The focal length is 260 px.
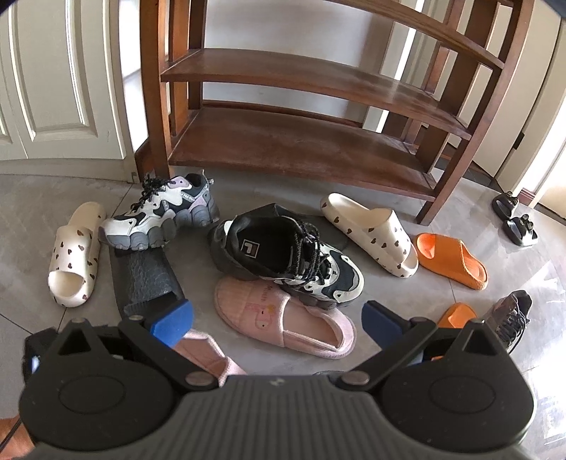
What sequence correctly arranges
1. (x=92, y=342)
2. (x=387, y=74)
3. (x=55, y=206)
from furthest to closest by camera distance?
1. (x=387, y=74)
2. (x=55, y=206)
3. (x=92, y=342)

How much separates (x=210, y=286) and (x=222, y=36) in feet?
2.14

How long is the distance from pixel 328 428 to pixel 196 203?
40.6cm

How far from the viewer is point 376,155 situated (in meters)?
0.56

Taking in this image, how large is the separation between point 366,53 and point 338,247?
572 mm

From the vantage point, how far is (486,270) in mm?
520

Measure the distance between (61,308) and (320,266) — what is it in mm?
432

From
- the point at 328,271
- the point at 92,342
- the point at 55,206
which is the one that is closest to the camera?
the point at 92,342

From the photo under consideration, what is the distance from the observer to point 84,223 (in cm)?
39.6

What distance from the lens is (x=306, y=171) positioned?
0.48 metres

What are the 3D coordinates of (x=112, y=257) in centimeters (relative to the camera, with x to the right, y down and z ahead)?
(-25.4, 3.0, 34.2)

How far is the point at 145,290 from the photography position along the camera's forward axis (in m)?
0.33

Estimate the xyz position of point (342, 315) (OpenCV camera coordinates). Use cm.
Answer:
(9.1, 11.2, 35.8)

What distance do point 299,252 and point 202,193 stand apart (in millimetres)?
205

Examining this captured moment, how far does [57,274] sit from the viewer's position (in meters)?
0.31

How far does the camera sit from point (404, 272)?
0.43m

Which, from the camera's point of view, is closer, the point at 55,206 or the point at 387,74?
the point at 55,206

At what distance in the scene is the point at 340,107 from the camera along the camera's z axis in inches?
28.84

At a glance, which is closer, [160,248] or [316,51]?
[160,248]

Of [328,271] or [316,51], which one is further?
[316,51]

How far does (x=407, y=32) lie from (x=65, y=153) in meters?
0.91

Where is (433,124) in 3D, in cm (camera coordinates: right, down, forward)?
(25.2, -18.6, 34.7)

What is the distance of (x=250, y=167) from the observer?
464mm
